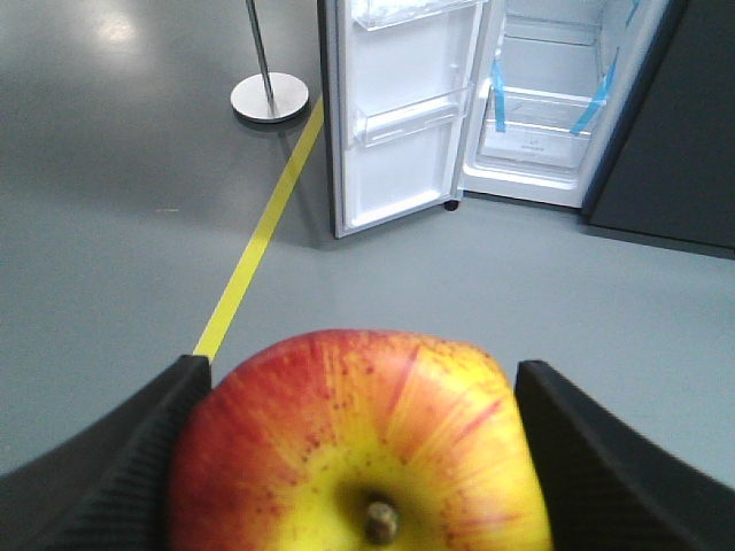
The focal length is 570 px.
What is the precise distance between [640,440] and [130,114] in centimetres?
219.3

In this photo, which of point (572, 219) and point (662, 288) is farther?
point (572, 219)

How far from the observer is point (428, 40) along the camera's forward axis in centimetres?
121.1

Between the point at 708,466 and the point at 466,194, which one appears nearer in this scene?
the point at 708,466

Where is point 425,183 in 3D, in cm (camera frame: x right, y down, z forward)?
(16.3, -20.4, 156.1)

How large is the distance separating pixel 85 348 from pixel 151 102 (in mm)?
1036

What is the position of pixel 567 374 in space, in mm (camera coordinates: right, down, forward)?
(475, 277, 1344)

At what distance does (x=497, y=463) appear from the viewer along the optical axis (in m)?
0.091

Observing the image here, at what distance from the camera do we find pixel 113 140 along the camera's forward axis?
6.335 feet

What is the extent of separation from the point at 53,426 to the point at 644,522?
1444mm

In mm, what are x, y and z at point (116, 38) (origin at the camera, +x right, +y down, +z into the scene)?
(-1029, -904, 2364)

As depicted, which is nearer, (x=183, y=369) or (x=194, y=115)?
(x=183, y=369)

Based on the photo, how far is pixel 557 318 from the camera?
1.442 m

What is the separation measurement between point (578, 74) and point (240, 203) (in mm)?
1099

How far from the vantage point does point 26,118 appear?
2.014 meters

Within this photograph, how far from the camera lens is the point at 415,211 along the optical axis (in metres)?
1.605

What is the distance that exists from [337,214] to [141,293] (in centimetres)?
55.7

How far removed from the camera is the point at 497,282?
59.73 inches

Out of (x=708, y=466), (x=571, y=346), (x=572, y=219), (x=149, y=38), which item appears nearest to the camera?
(x=708, y=466)

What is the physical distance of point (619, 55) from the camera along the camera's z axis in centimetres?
140.6

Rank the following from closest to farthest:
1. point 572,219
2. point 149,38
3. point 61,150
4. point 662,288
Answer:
point 662,288 < point 572,219 < point 61,150 < point 149,38

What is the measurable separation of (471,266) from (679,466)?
1.491m

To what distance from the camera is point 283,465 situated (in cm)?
9.0
